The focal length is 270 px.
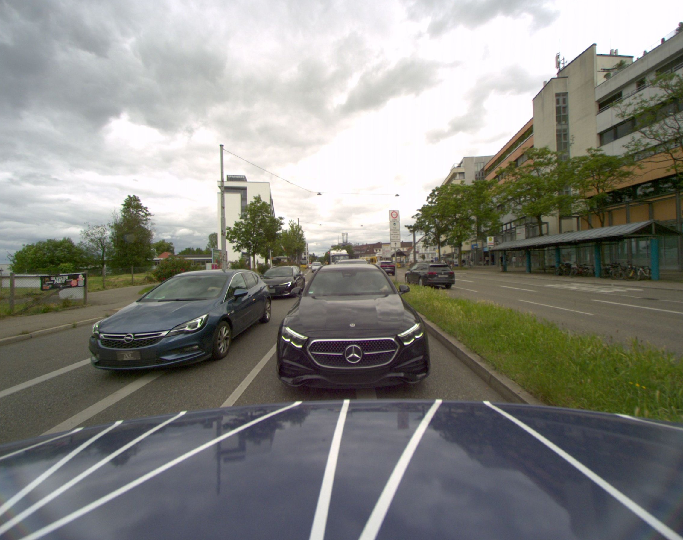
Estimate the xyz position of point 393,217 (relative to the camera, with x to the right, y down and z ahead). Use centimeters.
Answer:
(280, -277, 1429)

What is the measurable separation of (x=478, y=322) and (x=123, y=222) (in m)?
57.9

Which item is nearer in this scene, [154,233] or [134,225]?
[134,225]

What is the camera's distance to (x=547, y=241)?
2261cm

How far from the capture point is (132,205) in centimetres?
5178

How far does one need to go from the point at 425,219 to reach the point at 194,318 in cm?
4231

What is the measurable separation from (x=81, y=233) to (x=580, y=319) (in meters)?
61.2

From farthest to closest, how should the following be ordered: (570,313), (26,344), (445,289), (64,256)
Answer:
(64,256), (445,289), (570,313), (26,344)

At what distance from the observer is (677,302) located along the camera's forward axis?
10.8m

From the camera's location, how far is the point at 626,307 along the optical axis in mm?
9560

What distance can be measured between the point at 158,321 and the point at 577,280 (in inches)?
974

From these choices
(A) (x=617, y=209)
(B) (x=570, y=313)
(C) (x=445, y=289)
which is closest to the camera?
(B) (x=570, y=313)

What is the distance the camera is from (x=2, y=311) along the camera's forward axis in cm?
965

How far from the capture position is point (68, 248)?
40.0 metres

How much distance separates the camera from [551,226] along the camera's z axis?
1387 inches

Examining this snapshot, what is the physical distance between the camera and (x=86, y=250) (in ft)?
149

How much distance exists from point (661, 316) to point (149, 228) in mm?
70035

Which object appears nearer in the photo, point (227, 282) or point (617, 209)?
point (227, 282)

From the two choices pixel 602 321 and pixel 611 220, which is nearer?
pixel 602 321

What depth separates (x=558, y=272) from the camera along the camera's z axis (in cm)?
2203

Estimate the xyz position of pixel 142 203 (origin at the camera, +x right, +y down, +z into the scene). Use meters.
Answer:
(-39.14, -13.22, 54.46)

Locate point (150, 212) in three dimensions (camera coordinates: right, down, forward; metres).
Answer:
(-38.77, -11.82, 56.26)

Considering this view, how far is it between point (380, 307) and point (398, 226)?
10842mm
